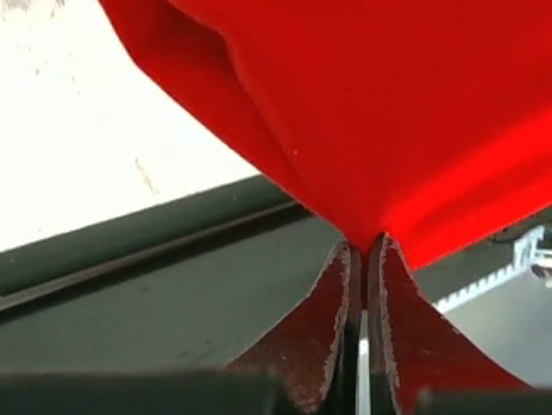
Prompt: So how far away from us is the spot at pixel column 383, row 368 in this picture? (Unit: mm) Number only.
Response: 79

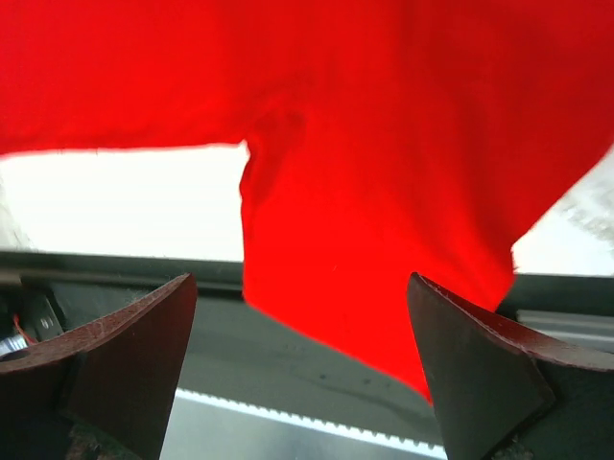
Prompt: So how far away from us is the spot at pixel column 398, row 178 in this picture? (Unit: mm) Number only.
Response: 212

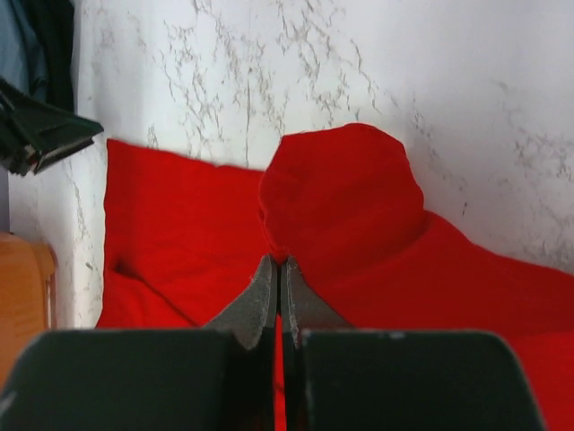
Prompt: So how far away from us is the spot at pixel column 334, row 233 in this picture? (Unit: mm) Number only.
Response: 257

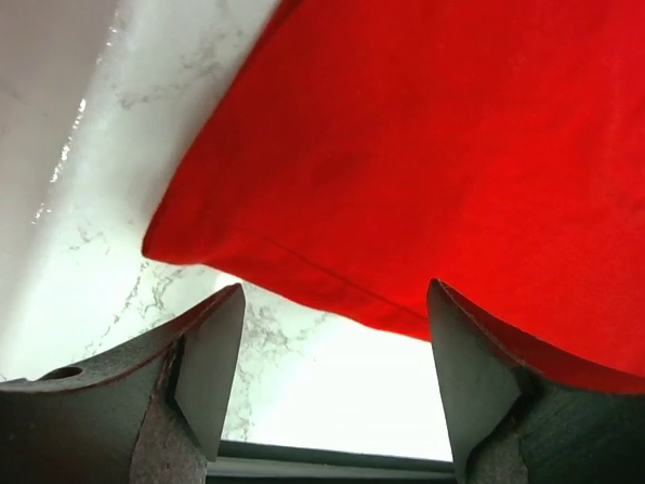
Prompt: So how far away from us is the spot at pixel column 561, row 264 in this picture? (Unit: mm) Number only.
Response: 249

